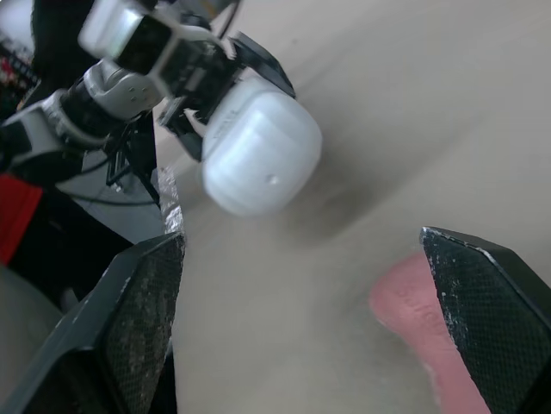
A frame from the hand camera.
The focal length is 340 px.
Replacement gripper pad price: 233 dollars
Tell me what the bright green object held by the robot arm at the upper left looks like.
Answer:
The object held by that arm is white, not green, and has a smooth, rounded shape.
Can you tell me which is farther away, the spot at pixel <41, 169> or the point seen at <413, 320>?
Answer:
the spot at pixel <41, 169>
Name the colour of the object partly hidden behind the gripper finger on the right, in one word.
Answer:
Pink
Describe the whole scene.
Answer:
A robot arm at the upper left holds a rounded white object above a pale, plain surface. A pink object lies at the lower right, partly hidden by one of the dark gripper fingers at the edges of the view. Some dark and red items are visible along the left side.
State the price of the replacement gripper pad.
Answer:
The replacement gripper pad costs 233 dollars.
